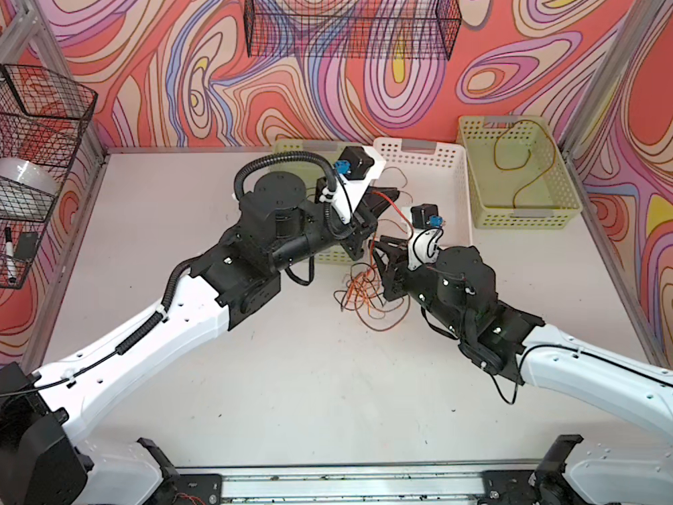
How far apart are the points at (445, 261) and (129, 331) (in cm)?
37.8
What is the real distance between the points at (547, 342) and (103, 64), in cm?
100.8
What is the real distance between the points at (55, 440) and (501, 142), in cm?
114.9
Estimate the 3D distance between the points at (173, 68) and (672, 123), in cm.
101.8
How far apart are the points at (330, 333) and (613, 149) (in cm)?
76.6
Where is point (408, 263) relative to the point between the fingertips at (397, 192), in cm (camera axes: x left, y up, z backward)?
-2.2, -10.0, -3.4
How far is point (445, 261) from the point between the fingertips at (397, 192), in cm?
11.3
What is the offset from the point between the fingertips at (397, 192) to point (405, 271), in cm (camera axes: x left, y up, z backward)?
-1.9, -11.4, -4.0
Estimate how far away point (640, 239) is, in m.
1.018
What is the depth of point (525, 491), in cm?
75.0
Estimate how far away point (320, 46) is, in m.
1.083
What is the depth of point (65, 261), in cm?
107.3
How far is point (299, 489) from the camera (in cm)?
76.9
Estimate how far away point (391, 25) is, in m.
1.047
